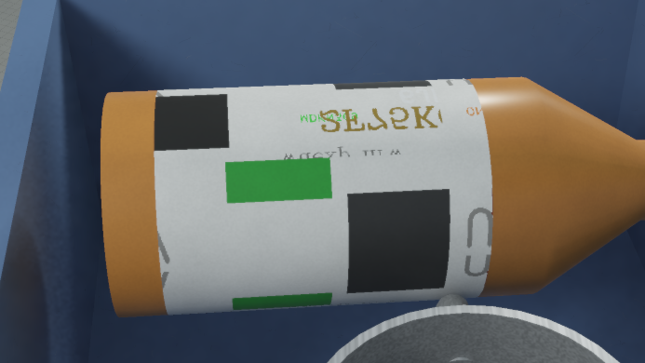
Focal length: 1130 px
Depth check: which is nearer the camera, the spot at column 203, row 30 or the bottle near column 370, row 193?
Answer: the bottle near column 370, row 193
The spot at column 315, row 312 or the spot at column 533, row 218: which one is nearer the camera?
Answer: the spot at column 533, row 218
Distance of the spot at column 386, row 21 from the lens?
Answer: 463 mm
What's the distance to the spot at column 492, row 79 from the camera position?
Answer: 352 mm
